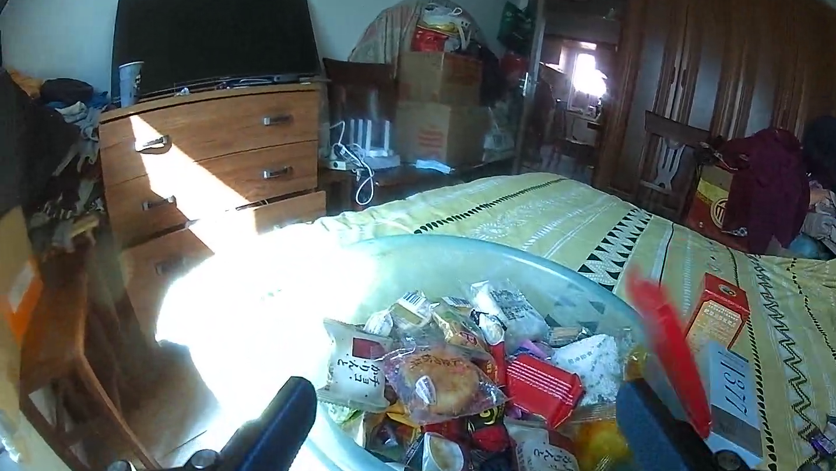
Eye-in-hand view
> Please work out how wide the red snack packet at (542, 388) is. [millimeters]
About 39 millimeters across.
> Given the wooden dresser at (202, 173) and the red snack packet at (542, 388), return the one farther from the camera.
The wooden dresser.
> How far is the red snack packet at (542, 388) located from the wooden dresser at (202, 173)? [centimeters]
107.9 centimeters or so.
